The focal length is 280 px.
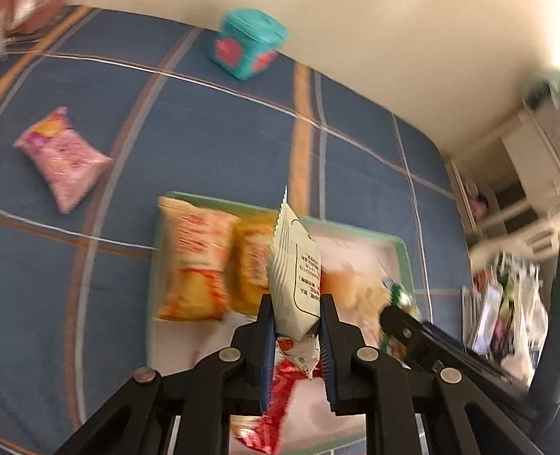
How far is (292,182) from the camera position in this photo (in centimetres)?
32.6

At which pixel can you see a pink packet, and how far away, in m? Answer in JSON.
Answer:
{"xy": [62, 157], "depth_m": 0.176}

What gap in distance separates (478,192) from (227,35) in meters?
0.81

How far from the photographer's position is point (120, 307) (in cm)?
19.2

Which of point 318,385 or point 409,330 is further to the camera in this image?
point 318,385

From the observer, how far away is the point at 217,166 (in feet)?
0.93

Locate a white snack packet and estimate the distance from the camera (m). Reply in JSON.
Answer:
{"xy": [295, 274], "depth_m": 0.106}

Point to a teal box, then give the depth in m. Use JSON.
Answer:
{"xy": [248, 42], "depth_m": 0.296}

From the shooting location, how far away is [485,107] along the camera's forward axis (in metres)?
0.47

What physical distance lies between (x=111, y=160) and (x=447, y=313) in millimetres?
518

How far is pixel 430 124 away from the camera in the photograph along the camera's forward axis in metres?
0.56

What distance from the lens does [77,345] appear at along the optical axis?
6.33 inches

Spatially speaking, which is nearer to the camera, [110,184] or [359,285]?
[110,184]

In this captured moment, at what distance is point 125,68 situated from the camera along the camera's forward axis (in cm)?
26.8

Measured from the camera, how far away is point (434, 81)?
45.1 centimetres

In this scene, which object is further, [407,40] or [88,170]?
[407,40]

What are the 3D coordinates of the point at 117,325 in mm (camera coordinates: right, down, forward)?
(-132, 78, 185)

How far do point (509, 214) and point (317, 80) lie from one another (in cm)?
51.8

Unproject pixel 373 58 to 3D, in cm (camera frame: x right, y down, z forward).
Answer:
(17.2, -32.0, 42.9)

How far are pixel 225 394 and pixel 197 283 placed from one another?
0.418ft
